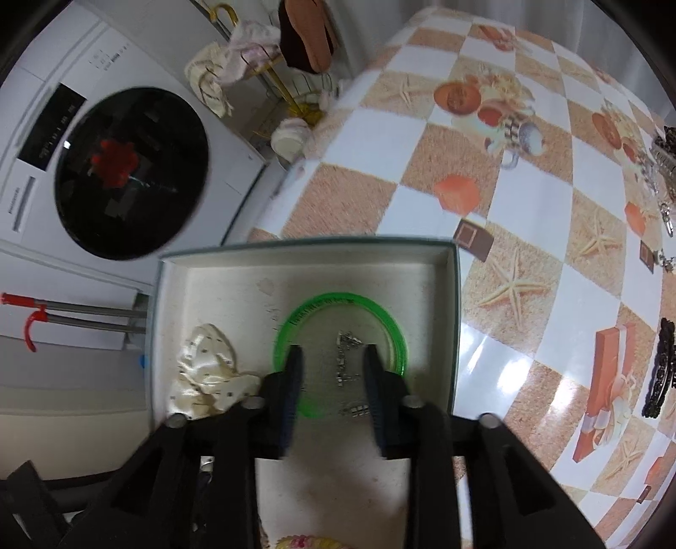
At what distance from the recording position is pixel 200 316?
194 millimetres

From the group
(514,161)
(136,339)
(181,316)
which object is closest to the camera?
(514,161)

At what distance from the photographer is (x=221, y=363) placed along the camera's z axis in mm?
153

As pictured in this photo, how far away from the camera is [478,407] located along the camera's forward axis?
12.4cm

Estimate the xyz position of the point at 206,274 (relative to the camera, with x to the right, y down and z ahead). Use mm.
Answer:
(-104, -11, 199)

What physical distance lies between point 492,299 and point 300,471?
165 millimetres

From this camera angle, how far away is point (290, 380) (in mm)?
94

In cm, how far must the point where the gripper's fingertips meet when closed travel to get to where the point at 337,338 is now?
2.4

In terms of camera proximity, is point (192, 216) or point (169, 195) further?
point (192, 216)

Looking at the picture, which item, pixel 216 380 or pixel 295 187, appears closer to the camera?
pixel 216 380

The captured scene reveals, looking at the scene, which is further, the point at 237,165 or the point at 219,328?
the point at 237,165

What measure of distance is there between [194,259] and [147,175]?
60.4cm

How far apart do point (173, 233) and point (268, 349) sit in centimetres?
73.8

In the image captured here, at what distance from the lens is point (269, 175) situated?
0.944m

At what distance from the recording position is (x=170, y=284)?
0.189 meters

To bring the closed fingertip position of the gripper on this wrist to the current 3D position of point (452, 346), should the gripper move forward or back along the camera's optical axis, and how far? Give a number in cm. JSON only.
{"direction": "back", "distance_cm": 2.3}

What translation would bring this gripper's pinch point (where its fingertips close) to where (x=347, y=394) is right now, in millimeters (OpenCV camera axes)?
(8, 26, 14)

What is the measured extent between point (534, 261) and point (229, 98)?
1.137 meters

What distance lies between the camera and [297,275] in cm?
16.9

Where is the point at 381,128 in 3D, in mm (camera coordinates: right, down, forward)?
(40, -126, 174)

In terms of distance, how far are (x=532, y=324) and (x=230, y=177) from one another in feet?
3.075

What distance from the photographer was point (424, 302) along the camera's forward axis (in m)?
0.141

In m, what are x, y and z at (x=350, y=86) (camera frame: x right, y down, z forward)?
(0.019, -0.201, 0.201)

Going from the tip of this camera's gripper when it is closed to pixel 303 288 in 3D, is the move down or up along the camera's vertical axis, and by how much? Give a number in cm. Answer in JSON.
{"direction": "up", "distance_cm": 3.6}

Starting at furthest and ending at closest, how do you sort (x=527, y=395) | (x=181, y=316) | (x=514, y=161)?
(x=181, y=316)
(x=514, y=161)
(x=527, y=395)

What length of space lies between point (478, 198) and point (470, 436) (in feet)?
0.466

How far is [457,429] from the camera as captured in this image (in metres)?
0.069
